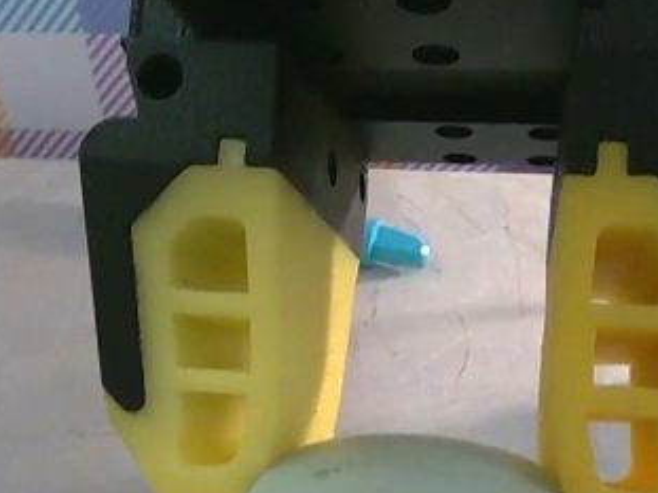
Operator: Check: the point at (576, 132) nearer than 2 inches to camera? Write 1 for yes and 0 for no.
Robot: 0
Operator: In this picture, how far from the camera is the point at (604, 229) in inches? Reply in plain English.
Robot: Estimated at 3.8 inches.
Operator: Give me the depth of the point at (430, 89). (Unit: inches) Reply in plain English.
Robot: Around 5.3 inches.
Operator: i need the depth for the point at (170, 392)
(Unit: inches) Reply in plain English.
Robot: Around 4.4 inches.
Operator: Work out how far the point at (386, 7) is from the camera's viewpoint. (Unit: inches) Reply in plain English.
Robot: Close to 4.1 inches.
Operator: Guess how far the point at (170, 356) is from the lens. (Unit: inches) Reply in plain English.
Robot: Depth: 4.4 inches.
